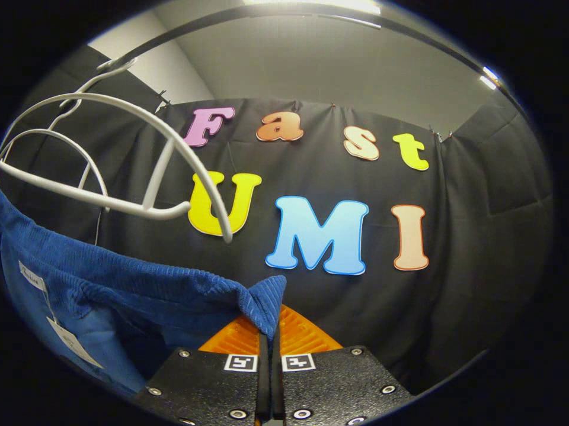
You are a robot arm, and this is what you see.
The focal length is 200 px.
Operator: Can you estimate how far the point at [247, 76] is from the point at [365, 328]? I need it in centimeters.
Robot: ~272.7 cm.
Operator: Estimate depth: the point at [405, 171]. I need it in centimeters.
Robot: ~71.0 cm.
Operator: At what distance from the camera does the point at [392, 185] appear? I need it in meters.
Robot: ~0.689 m.
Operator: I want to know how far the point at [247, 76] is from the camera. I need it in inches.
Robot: ~66.8 in.
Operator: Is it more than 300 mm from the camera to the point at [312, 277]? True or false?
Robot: True.
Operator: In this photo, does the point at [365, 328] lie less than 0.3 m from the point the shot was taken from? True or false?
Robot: False.
